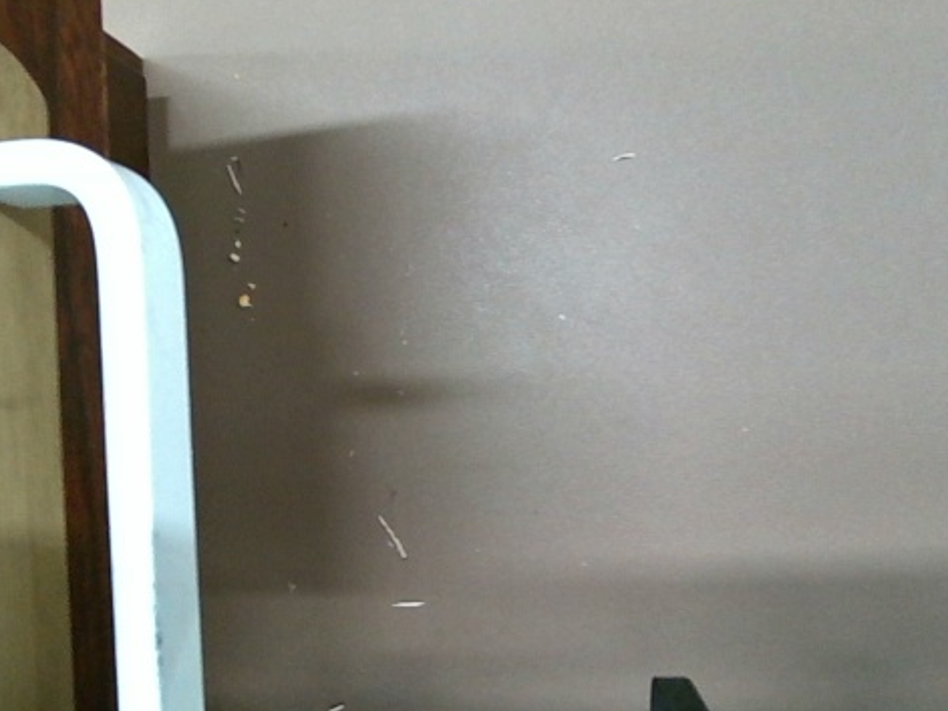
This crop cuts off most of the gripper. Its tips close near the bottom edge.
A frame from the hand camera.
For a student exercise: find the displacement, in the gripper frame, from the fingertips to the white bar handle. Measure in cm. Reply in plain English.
Travel 6.0 cm to the left, 10.2 cm up and 3.0 cm back.
